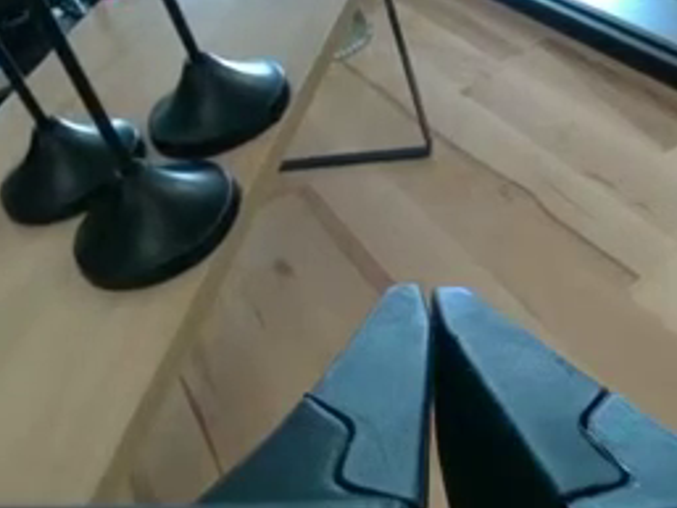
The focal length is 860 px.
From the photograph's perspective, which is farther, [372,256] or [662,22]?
[662,22]

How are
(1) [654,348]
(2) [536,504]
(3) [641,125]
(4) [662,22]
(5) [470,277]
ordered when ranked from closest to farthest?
1. (2) [536,504]
2. (1) [654,348]
3. (5) [470,277]
4. (3) [641,125]
5. (4) [662,22]

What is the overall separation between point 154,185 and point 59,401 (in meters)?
0.086

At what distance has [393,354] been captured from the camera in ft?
0.278

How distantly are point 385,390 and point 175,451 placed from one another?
40.2 cm

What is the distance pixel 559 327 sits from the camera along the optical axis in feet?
1.421

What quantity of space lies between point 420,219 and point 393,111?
0.132 metres

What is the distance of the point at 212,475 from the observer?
1.439 feet

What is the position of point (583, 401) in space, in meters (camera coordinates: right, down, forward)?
(0.021, 0.013, 0.074)

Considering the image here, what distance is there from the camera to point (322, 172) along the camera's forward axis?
603 millimetres

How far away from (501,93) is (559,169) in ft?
0.347

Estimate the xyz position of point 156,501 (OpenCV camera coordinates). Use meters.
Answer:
(-0.090, 0.122, 0.438)

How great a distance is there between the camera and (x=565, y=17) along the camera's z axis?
63.6 centimetres

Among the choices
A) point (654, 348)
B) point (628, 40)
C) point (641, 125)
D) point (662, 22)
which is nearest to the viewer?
point (654, 348)

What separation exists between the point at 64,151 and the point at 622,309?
27.6cm

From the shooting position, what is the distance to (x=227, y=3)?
0.498 m

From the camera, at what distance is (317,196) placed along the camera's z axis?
583 millimetres

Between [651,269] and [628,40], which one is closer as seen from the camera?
[651,269]

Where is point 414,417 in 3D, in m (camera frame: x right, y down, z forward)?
(0.006, 0.013, 0.072)

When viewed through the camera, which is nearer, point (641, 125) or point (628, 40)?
point (641, 125)

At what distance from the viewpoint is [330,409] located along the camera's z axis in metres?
0.073

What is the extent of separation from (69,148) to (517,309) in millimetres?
236

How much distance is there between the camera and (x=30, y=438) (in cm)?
27.7
